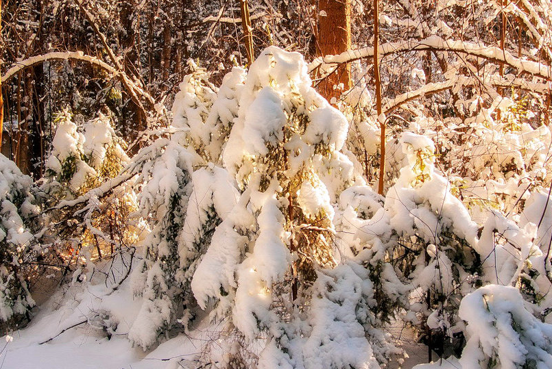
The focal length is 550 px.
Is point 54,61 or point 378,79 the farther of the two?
point 54,61

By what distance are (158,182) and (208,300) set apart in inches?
52.9

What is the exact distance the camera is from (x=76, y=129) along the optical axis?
22.2 ft

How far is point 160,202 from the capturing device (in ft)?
15.7

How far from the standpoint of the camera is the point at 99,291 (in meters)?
5.68

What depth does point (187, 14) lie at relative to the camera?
15903 millimetres

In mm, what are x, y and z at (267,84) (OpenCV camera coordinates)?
(-55, -617, 3346)

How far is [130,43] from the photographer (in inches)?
563

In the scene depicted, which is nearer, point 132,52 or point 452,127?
point 452,127

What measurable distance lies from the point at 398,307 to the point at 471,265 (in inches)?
20.8

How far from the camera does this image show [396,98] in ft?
18.1

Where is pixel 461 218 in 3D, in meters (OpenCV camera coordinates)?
(1.14, 0.21, 3.38)

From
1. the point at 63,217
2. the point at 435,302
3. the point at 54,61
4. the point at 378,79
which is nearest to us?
the point at 435,302

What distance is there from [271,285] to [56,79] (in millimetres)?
11165

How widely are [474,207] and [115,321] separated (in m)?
3.36

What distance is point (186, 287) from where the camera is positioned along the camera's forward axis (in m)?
4.80

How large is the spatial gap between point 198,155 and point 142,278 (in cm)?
125

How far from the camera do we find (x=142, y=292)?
506 centimetres

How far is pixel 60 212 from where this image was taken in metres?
6.13

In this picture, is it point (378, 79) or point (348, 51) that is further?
point (348, 51)

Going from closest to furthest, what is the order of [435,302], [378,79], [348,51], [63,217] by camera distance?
1. [435,302]
2. [378,79]
3. [348,51]
4. [63,217]

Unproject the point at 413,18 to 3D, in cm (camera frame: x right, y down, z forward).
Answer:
(188, -229, 742)

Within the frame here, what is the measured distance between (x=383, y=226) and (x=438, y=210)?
35cm
